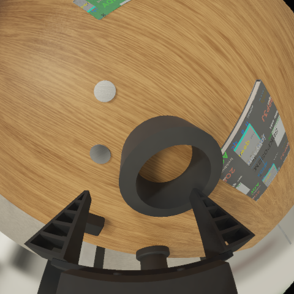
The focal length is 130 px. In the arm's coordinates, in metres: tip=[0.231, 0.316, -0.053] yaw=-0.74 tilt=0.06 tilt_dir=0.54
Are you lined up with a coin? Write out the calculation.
Coin: at (100, 153)
Spot straight below the gripper: (138, 171)
Offset right in the picture ≈ -0.047 m
Offset up in the picture ≈ 0.026 m
Picture right, in the arm's axes = (cos(yaw), sin(yaw)) = (cos(-0.74), sin(-0.74)) = (0.738, -0.674)
Picture up, in the arm's axes = (-sin(yaw), cos(yaw)) = (0.674, 0.738)
Move = offset right × picture right + offset up × picture up = -0.047 × (0.738, -0.674) + 0.026 × (0.674, 0.738) = (-0.017, 0.051) m
New position = tip + move = (0.231, 0.316) + (-0.017, 0.051) = (0.214, 0.367) m
Distance to move = √((-0.017)² + 0.051²) = 0.054 m
Lined up (within 0.02 m)? 0.054 ≥ 0.02, so no
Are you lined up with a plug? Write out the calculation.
Plug: at (94, 224)
Spot straight below the gripper: (138, 171)
Offset right in the picture ≈ -0.069 m
Offset up in the picture ≈ -0.093 m
Picture right, in the arm's axes = (cos(yaw), sin(yaw)) = (cos(-0.74), sin(-0.74)) = (0.738, -0.674)
Picture up, in the arm's axes = (-sin(yaw), cos(yaw)) = (0.674, 0.738)
Move = offset right × picture right + offset up × picture up = -0.069 × (0.738, -0.674) + (-0.093) × (0.674, 0.738) = (-0.114, -0.022) m
New position = tip + move = (0.231, 0.316) + (-0.114, -0.022) = (0.117, 0.294) m
Distance to move = √((-0.114)² + (-0.022)²) = 0.116 m
Lined up (within 0.02 m)? 0.116 ≥ 0.02, so no
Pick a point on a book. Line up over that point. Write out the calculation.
Book: at (255, 145)
Spot straight below the gripper: (138, 171)
Offset right in the picture ≈ 0.187 m
Offset up in the picture ≈ 0.038 m
Picture right, in the arm's axes = (cos(yaw), sin(yaw)) = (cos(-0.74), sin(-0.74)) = (0.738, -0.674)
Picture up, in the arm's axes = (-sin(yaw), cos(yaw)) = (0.674, 0.738)
Move = offset right × picture right + offset up × picture up = 0.187 × (0.738, -0.674) + 0.038 × (0.674, 0.738) = (0.164, -0.098) m
New position = tip + move = (0.231, 0.316) + (0.164, -0.098) = (0.395, 0.218) m
Distance to move = √(0.164² + (-0.098)²) = 0.191 m
Already lined up (within 0.02 m)? 0.191 ≥ 0.02, so no
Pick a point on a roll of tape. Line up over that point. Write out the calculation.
Roll of tape: at (178, 187)
Spot straight below the gripper: (138, 171)
Offset right in the picture ≈ 0.050 m
Offset up in the picture ≈ -0.015 m
Picture right, in the arm's axes = (cos(yaw), sin(yaw)) = (cos(-0.74), sin(-0.74)) = (0.738, -0.674)
Picture up, in the arm's axes = (-sin(yaw), cos(yaw)) = (0.674, 0.738)
Move = offset right × picture right + offset up × picture up = 0.050 × (0.738, -0.674) + (-0.015) × (0.674, 0.738) = (0.027, -0.045) m
New position = tip + move = (0.231, 0.316) + (0.027, -0.045) = (0.258, 0.271) m
Distance to move = √(0.027² + (-0.045)²) = 0.052 m
Already lined up (within 0.02 m)? 0.052 ≥ 0.02, so no
